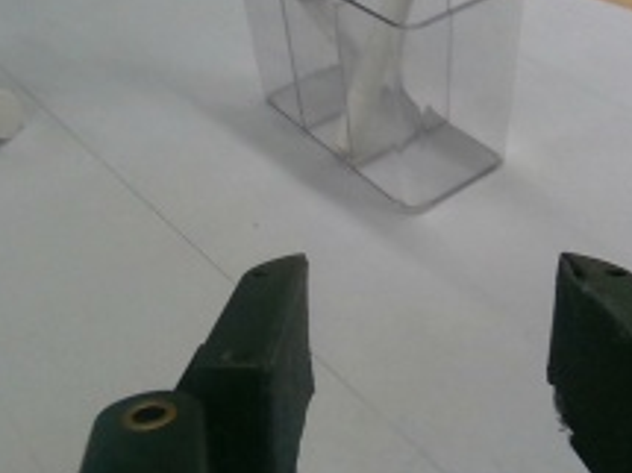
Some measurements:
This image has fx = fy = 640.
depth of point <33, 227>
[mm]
Point <33, 227> sits about 299 mm away.

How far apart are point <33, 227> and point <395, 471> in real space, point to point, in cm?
Around 20 cm.

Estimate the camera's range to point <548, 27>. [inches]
That's 15 in.

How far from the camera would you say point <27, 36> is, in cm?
44 cm from the camera.

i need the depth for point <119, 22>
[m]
Its depth is about 0.44 m.

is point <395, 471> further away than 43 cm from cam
no

